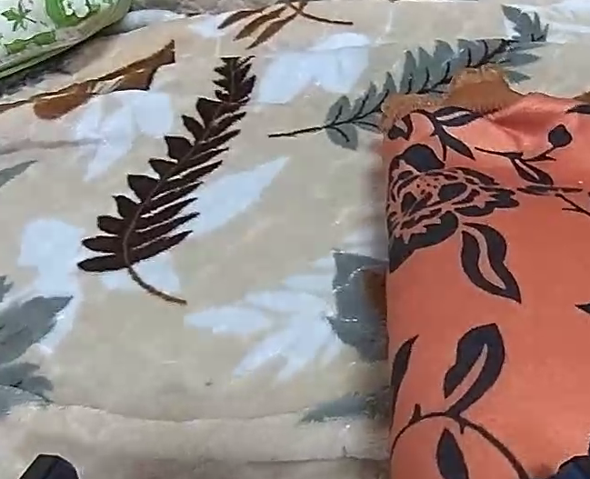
What's the z-distance of pixel column 240, row 438 from the camera?
Pixel column 240, row 438 sits about 18.4 cm away.

Please determine whether pixel column 196, row 117 is closer to the camera than pixel column 322, row 11. Write 1 for yes and 0 for no.
1

Pixel column 306, row 374 is how far from the camera?
21.0 cm or so.

Range to pixel column 61, row 335?
It's roughly 24.1 cm from the lens.

How far does pixel column 485, row 103 sit from pixel column 61, row 335?
It's about 22.8 cm.

Distance of pixel column 48, row 59 from the lens?
Roughly 47.8 cm.

What's the depth of pixel column 485, row 103 in this frame?
Maybe 25.3 cm.

